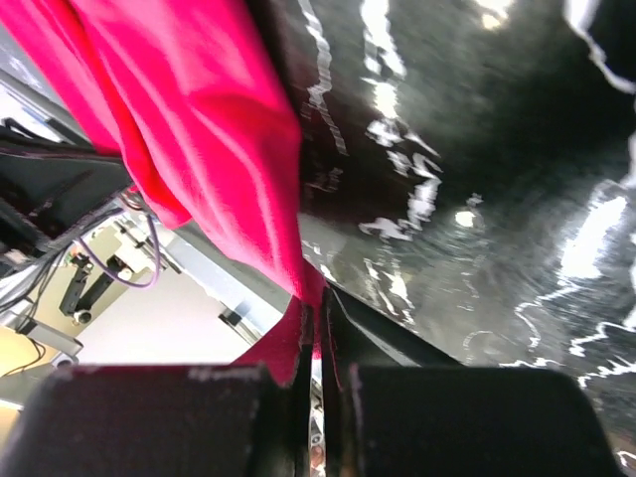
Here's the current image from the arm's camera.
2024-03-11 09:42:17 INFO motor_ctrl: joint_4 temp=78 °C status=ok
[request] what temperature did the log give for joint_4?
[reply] 78 °C
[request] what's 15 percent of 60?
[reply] 15 percent of 60 is 9.
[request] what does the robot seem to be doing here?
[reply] handling a piece of cloth, maybe folding it
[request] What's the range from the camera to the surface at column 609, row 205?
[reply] 69 millimeters
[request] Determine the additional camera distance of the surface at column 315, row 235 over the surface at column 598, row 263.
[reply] 98 millimeters
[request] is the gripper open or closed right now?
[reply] it's closed, with its fingers pinched together.
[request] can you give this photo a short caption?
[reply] gripper holding red fabric by a dark marbled surface
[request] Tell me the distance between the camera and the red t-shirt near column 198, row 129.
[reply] 118 millimeters
